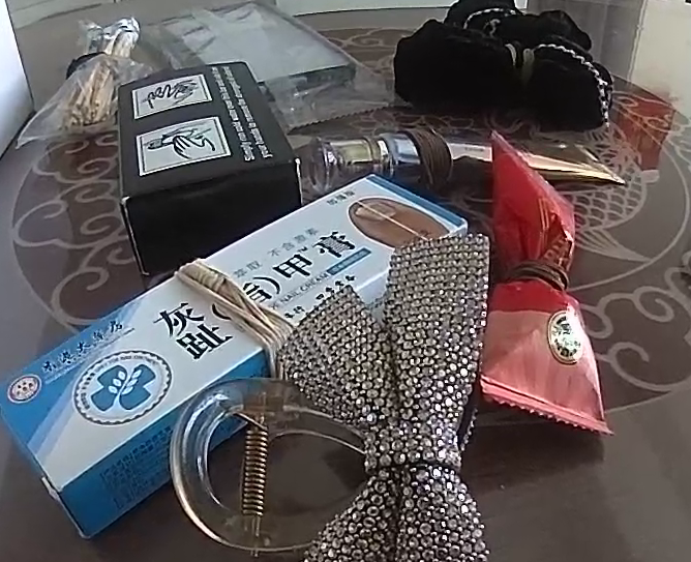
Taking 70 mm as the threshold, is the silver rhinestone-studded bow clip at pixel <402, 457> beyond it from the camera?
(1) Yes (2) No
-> 1
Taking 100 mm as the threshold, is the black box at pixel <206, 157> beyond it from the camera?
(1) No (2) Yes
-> 2
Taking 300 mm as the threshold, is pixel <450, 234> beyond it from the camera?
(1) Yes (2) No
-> 2
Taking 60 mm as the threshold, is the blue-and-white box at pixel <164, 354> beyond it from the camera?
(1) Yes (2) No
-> 1
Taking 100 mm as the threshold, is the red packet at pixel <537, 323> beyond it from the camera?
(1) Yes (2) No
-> 1
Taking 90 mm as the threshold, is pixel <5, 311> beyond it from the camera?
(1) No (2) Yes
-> 2
